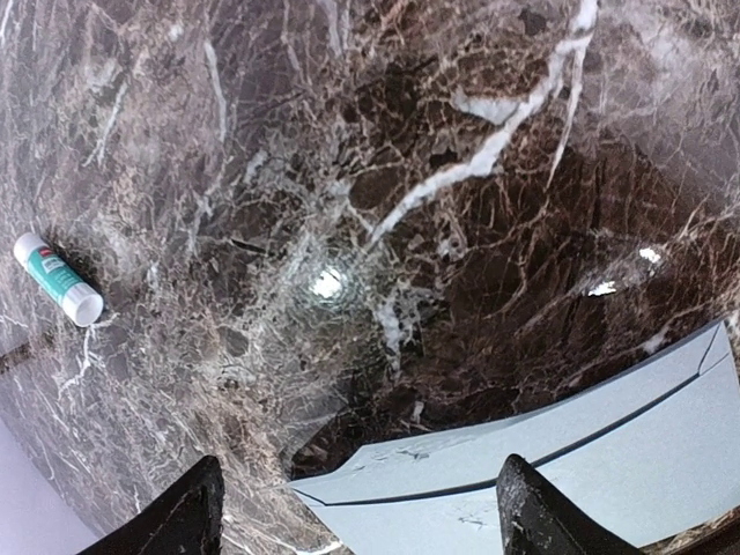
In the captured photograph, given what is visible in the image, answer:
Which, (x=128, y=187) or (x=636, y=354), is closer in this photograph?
(x=636, y=354)

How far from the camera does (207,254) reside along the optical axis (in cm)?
16.3

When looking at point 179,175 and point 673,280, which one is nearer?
point 673,280

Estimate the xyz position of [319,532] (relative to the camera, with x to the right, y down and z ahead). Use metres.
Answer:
(-0.024, 0.158, 0.211)

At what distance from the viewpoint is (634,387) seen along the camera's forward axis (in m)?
0.112

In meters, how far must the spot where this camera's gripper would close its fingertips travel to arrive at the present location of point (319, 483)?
0.114

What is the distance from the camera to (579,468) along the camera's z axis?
5.10 inches

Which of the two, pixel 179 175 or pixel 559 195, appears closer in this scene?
pixel 559 195

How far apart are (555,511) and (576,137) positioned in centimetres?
9.7

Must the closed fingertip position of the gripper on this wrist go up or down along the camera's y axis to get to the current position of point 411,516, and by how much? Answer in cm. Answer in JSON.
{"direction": "down", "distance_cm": 6.7}

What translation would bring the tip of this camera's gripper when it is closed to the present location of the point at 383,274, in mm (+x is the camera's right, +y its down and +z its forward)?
(8, -53, 42)

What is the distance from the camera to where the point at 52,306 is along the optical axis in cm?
24.9

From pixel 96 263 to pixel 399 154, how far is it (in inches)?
7.46

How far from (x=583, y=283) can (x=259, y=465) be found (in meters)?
0.190

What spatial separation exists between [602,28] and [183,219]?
0.567ft

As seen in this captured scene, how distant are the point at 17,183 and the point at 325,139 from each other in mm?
267

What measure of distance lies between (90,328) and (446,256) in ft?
0.792

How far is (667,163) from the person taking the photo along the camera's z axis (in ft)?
0.291

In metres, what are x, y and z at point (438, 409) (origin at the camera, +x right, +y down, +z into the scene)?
(0.031, 0.051, 0.147)

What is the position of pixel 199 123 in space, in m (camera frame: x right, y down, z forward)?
(-0.064, -0.062, 0.142)

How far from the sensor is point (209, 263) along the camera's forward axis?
0.537 ft

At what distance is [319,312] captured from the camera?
0.495 ft

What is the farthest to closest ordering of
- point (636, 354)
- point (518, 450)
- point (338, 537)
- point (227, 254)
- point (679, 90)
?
point (338, 537) → point (227, 254) → point (518, 450) → point (636, 354) → point (679, 90)

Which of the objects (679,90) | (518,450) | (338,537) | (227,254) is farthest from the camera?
(338,537)

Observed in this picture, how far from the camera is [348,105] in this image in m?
0.119

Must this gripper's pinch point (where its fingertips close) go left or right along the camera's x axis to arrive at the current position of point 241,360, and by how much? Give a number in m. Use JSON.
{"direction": "left", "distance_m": 0.056}

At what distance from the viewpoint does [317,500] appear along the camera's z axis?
0.197 metres
